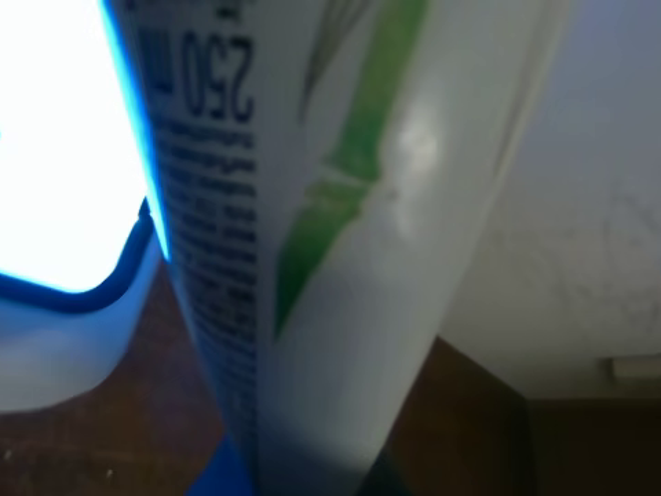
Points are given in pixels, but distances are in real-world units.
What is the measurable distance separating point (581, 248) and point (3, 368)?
1.053 ft

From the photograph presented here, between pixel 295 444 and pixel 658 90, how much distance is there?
0.680 ft

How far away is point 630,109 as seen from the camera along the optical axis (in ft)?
0.650

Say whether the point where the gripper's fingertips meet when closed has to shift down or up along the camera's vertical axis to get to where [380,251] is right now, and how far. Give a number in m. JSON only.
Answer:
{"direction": "up", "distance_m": 0.034}

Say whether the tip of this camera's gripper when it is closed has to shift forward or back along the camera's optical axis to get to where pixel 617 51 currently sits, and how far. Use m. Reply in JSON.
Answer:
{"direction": "forward", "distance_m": 0.078}

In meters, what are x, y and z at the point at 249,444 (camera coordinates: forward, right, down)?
(0.067, -0.012, 0.030)

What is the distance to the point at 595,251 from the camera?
310mm

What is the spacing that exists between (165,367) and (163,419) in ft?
0.073

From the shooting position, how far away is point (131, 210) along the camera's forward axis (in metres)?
0.119

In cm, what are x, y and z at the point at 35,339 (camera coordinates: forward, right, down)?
(9.9, -6.8, 2.1)

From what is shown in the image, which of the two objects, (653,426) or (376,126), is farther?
(653,426)

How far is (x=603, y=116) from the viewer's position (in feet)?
0.662

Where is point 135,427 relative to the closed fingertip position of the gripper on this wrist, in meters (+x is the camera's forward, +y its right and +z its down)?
(0.084, -0.074, 0.040)

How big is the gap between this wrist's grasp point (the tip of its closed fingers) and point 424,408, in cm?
35.9

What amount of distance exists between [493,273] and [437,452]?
0.188 meters

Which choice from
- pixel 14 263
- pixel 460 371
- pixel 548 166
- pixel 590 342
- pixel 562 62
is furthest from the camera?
pixel 460 371

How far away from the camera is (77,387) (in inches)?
4.58

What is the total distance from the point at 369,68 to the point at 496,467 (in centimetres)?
61.6

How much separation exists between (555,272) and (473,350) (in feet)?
0.724

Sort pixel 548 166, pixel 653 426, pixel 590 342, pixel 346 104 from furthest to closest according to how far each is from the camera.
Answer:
1. pixel 653 426
2. pixel 590 342
3. pixel 548 166
4. pixel 346 104

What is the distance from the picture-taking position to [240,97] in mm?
47

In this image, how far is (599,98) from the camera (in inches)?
7.61

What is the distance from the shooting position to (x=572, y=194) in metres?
0.254

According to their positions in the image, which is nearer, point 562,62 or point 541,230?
point 562,62

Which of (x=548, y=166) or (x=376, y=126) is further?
(x=548, y=166)

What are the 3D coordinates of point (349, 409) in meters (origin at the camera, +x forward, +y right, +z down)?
(0.065, 0.003, 0.023)

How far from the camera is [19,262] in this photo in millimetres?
94
